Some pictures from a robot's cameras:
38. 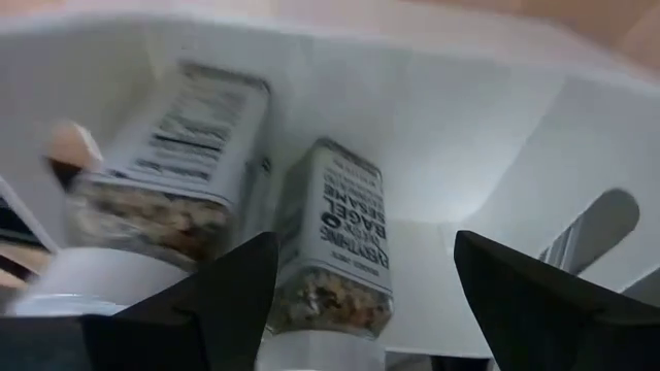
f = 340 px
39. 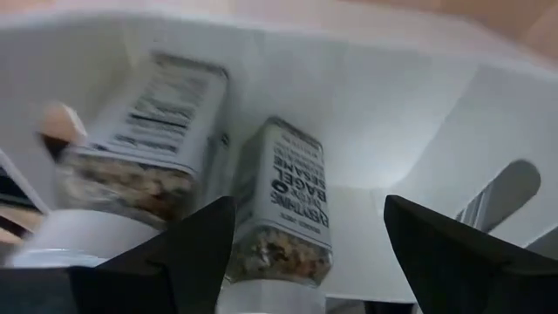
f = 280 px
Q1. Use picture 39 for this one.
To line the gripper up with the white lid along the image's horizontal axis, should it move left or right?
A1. left

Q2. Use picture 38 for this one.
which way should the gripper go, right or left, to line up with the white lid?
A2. left

